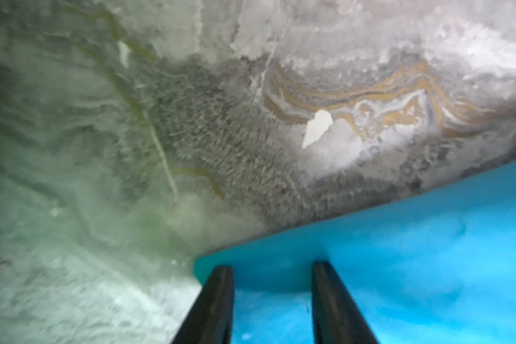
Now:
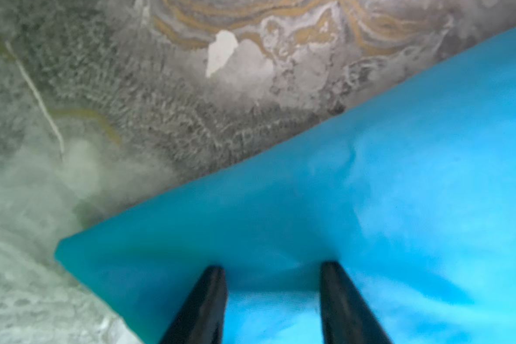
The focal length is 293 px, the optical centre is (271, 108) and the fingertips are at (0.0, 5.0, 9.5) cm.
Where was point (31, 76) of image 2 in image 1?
[159, 139]
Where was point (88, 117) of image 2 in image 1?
[200, 175]
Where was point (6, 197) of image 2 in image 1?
[125, 235]
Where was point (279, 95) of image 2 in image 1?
[364, 167]
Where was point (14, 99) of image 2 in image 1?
[144, 157]
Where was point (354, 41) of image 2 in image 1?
[437, 124]
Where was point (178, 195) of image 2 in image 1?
[273, 241]
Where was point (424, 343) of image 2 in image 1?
out of view
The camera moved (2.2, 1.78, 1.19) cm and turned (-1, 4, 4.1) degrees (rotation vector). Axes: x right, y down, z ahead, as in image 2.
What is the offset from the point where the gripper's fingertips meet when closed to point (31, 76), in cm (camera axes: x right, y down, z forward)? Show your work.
Match in image 1: (159, 139)
Lens distortion: small
Without the rotation = (159, 139) rotated by (1, -4, -4.1) degrees = (138, 144)
Shift in x = 138 − 31 = 107 px
Pixels from centre = 138 − 271 = -133 px
Depth = (focal length × move right − pixels from centre × move ahead) / shift = (293 × 2.2 − (-133) × 1.19) / 107 = (644.6 − (-158.27)) / 107 = 802.87 / 107 = 7.5 cm
Right of the camera = (x − centre x) × depth / focal length = (31 − 271) × 7.5 / 293 = -6.1 cm
Down from the camera = (y − centre y) × depth / focal length = (76 − 108) × 7.5 / 293 = -0.8 cm
From the fingertips = (right, down, depth) − fingertips = (-6.1, -0.8, 7.5) − (0.0, 5.0, 9.5) = (-6.1, -5.8, -2.0) cm
Is that point where the fingertips would close? no
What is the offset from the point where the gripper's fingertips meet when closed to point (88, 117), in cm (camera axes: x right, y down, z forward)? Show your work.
Match in image 1: (200, 175)
Lens distortion: small
Without the rotation = (200, 175) rotated by (1, -4, -4.1) degrees = (183, 177)
Shift in x = 183 − 88 = 95 px
Pixels from centre = 183 − 271 = -88 px
Depth = (focal length × move right − pixels from centre × move ahead) / shift = (293 × 2.2 − (-88) × 1.19) / 95 = (644.6 − (-104.72)) / 95 = 749.32 / 95 = 7.9 cm
Right of the camera = (x − centre x) × depth / focal length = (88 − 271) × 7.9 / 293 = -4.9 cm
Down from the camera = (y − centre y) × depth / focal length = (117 − 108) × 7.9 / 293 = 0.2 cm
From the fingertips = (right, down, depth) − fingertips = (-4.9, 0.2, 7.9) − (0.0, 5.0, 9.5) = (-4.9, -4.8, -1.6) cm
Is that point where the fingertips would close? no
